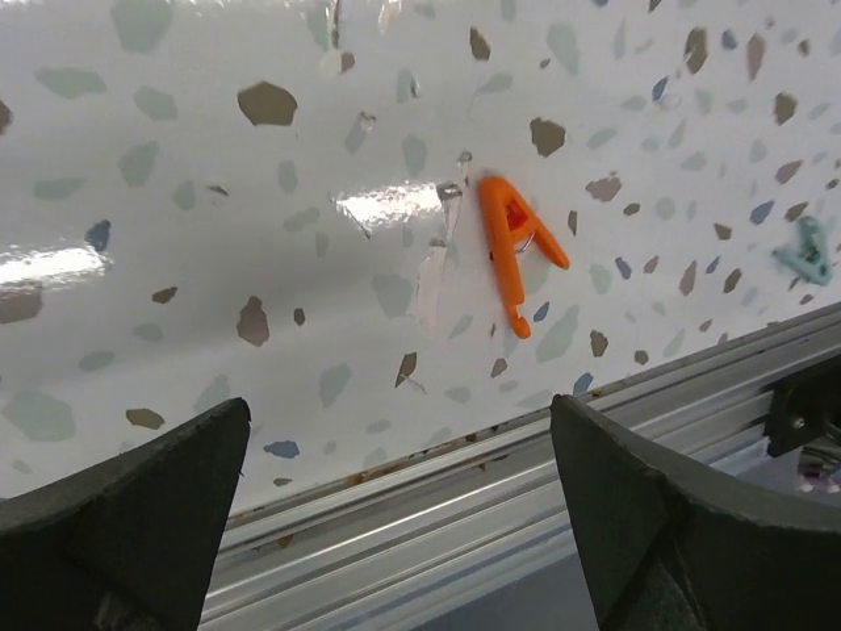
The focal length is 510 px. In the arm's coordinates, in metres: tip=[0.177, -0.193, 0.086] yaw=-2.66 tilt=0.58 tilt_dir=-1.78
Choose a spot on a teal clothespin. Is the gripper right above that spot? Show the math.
Teal clothespin: pixel (812, 266)
Where the gripper would land: (336, 311)
Error right in the picture ≈ 0.302 m
Error up in the picture ≈ -0.010 m (measured in the arm's xy plane; from this camera angle, the point appears above the landing spot)
Picture right, in the arm's axes = (cos(yaw), sin(yaw)) = (cos(-2.66), sin(-2.66)) = (-0.886, -0.463)
Picture up, in the arm's axes = (-sin(yaw), cos(yaw)) = (0.463, -0.886)
Move = error right * picture right + error up * picture up = 0.302 * (-0.886, -0.463) + (-0.010) * (0.463, -0.886) = (-0.272, -0.131) m
Goal = tip + move = (0.177, -0.193) + (-0.272, -0.131) = (-0.095, -0.324) m
Length of the move = sqrt((-0.272)^2 + (-0.131)^2) = 0.302 m
Lined up (within 0.02 m)? 0.302 >= 0.02, so no
